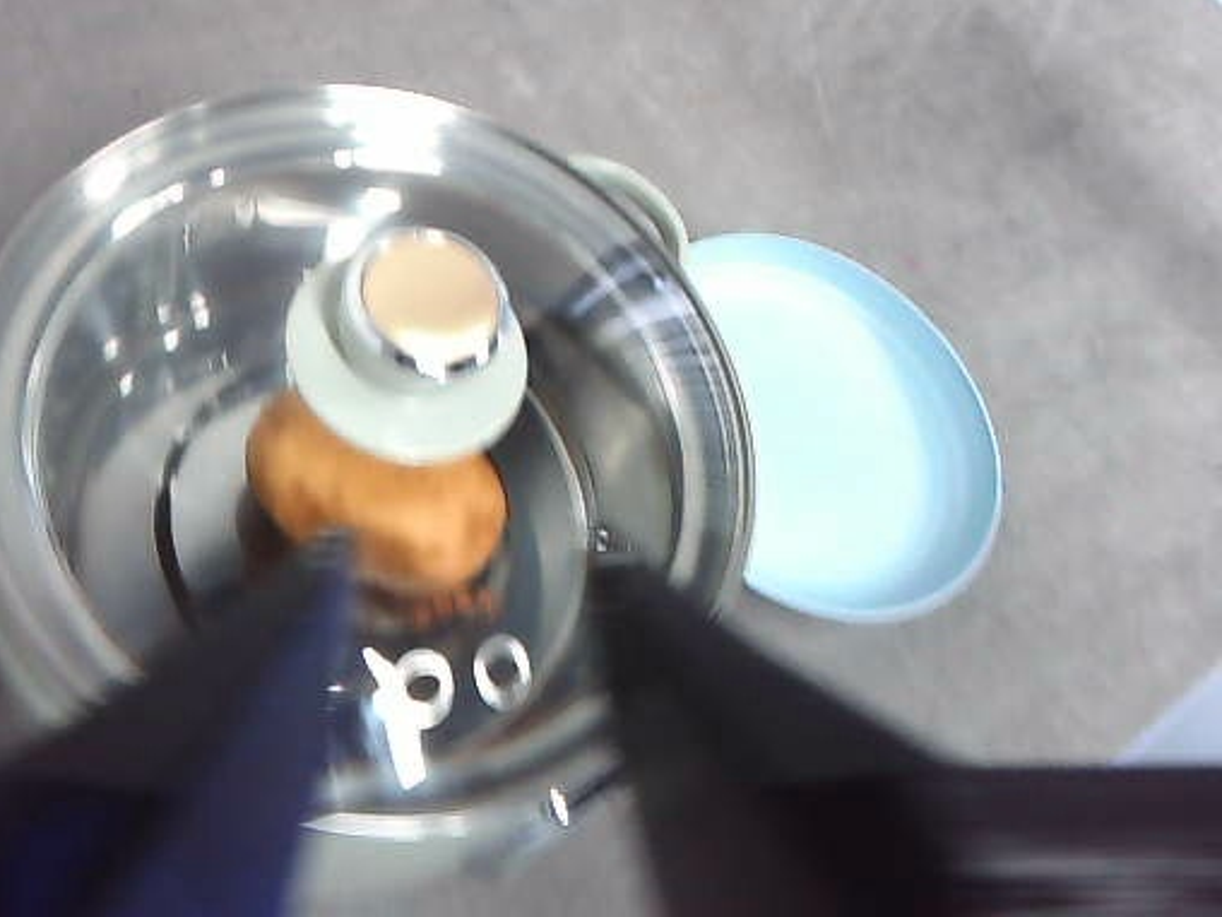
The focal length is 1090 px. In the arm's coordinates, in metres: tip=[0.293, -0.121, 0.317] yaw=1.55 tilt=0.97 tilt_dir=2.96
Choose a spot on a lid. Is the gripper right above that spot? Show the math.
Lid: pixel (162, 318)
Spot straight below the gripper: (269, 905)
Offset right in the picture ≈ -0.061 m
Offset up in the picture ≈ 0.162 m
Picture right, in the arm's axes = (cos(yaw), sin(yaw)) = (cos(1.55), sin(1.55)) = (0.021, 1.000)
Picture up, in the arm's axes = (-sin(yaw), cos(yaw)) = (-1.000, 0.021)
Move = offset right × picture right + offset up × picture up = -0.061 × (0.021, 1.000) + 0.162 × (-1.000, 0.021) = (-0.163, -0.058) m
Goal = tip + move = (0.293, -0.121) + (-0.163, -0.058) = (0.130, -0.179) m
Distance to move = √((-0.163)² + (-0.058)²) = 0.173 m
Lined up (within 0.02 m)? 0.173 ≥ 0.02, so no
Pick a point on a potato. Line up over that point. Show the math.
Potato: pixel (383, 504)
Spot straight below the gripper: (269, 905)
Offset right in the picture ≈ 0.015 m
Offset up in the picture ≈ 0.096 m
Picture right, in the arm's axes = (cos(yaw), sin(yaw)) = (cos(1.55), sin(1.55)) = (0.021, 1.000)
Picture up, in the arm's axes = (-sin(yaw), cos(yaw)) = (-1.000, 0.021)
Move = offset right × picture right + offset up × picture up = 0.015 × (0.021, 1.000) + 0.096 × (-1.000, 0.021) = (-0.096, 0.017) m
Goal = tip + move = (0.293, -0.121) + (-0.096, 0.017) = (0.197, -0.104) m
Distance to move = √((-0.096)² + 0.017²) = 0.097 m
Lined up already (within 0.02 m)? 0.097 ≥ 0.02, so no
